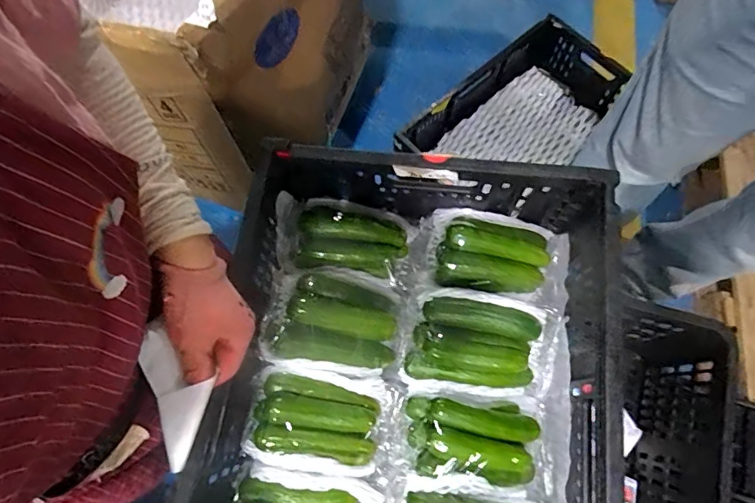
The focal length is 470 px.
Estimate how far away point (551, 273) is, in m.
0.56
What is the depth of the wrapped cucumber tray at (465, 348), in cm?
56.9
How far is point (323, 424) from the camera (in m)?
0.50
